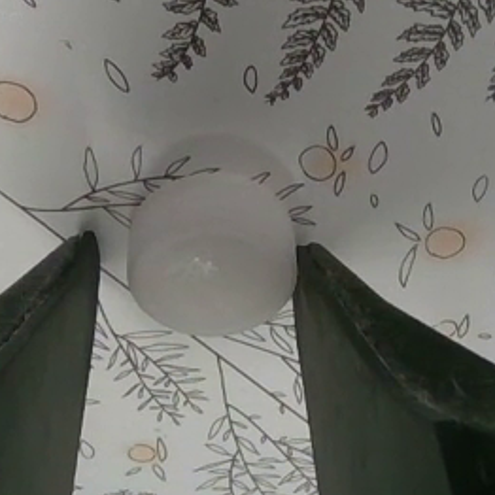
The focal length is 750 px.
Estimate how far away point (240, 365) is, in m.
0.172
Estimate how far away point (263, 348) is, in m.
0.169
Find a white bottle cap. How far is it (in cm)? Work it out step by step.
Location: (212, 256)
Edges: (211, 174), (211, 335)
Apparent span = 335 - 174 = 161 px
Real span ~ 3.1 cm
Depth = focal length * real span / apparent span = 750 * 3.1 / 161 = 14.4 cm
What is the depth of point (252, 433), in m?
0.187
